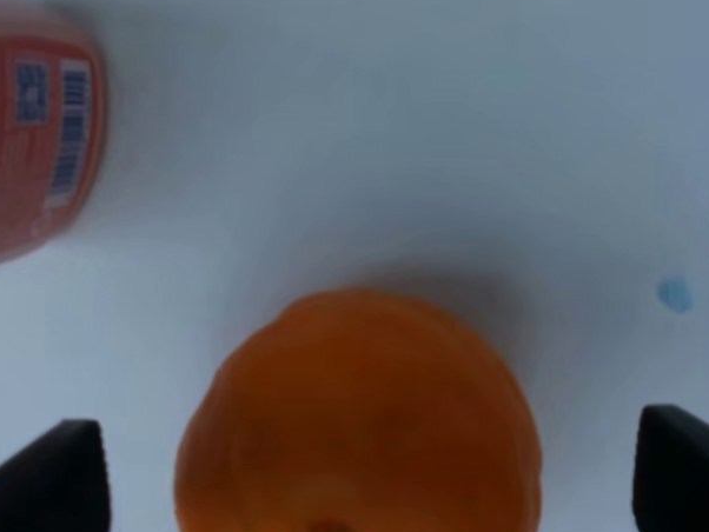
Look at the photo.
**Question:** Need the closer of the spot at pixel (x=421, y=458) and the spot at pixel (x=544, y=97) to the camera. Answer in a sentence.
**Answer:** Weighing the spot at pixel (x=421, y=458) against the spot at pixel (x=544, y=97) for camera distance, the nearer is the spot at pixel (x=421, y=458).

**Question:** Depth to the orange seen at (x=358, y=418), please. Answer in a sentence.
**Answer:** In camera coordinates, the orange seen at (x=358, y=418) has a depth of 12 cm.

**Question:** Depth to the spot at pixel (x=323, y=51), please. Answer in a sentence.
**Answer:** The spot at pixel (x=323, y=51) lies at roughly 16 cm from the camera.

**Question:** Which is farther from the spot the photo was taken from, the slim pink bottle seen at (x=28, y=124) or the spot at pixel (x=691, y=206)? Answer in a sentence.
**Answer:** As for the slim pink bottle seen at (x=28, y=124) and the spot at pixel (x=691, y=206), the farther away is the spot at pixel (x=691, y=206).

**Question:** Give me the range from the camera to the spot at pixel (x=11, y=268). Answer in a sentence.
**Answer:** The spot at pixel (x=11, y=268) sits 17 cm from the camera.

